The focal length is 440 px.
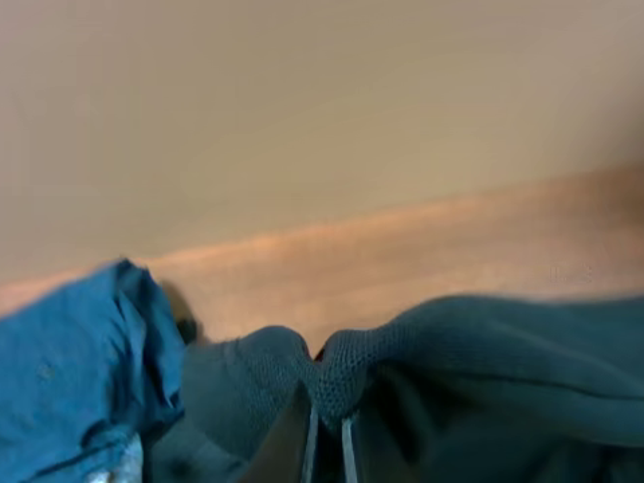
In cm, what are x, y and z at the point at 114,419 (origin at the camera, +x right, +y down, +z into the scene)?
(-19.0, 16.3, 40.3)

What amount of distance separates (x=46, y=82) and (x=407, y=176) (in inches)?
18.53

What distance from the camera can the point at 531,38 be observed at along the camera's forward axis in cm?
52.4

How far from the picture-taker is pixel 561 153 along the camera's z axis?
0.721 m

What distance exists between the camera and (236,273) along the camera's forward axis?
64.4cm

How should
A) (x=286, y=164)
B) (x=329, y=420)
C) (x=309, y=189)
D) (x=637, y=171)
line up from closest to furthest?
(x=329, y=420)
(x=286, y=164)
(x=309, y=189)
(x=637, y=171)

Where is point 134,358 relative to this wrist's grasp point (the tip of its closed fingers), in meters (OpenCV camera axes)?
(-0.196, 0.088, 0.361)

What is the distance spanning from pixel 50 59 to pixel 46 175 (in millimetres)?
152

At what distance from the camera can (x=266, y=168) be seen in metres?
0.587

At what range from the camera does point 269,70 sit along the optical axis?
0.474 metres

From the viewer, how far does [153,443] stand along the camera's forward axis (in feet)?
1.497

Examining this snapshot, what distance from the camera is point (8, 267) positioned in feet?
2.007

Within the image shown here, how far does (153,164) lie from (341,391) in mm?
515

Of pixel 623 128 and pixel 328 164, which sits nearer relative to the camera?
pixel 328 164

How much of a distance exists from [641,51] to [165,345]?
28.79 inches

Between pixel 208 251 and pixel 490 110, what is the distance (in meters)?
0.460

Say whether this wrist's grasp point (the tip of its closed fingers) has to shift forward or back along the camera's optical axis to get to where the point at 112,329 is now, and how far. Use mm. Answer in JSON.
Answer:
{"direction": "forward", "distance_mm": 374}

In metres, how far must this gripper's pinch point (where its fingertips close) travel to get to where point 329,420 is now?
0.021

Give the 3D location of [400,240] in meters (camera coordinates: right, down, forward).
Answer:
(0.123, -0.001, 0.680)

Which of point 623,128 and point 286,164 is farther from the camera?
point 623,128

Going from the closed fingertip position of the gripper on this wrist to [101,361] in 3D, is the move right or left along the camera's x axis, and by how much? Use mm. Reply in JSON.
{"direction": "left", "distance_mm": 226}

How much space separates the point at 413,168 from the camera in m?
0.659

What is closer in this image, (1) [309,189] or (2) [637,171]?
(1) [309,189]

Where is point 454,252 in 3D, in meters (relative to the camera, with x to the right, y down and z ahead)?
(0.203, 0.017, 0.663)

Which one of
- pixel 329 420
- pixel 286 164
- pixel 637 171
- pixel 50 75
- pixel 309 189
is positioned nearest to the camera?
pixel 329 420

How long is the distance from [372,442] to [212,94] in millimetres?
478

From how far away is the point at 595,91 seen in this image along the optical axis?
62.3 centimetres
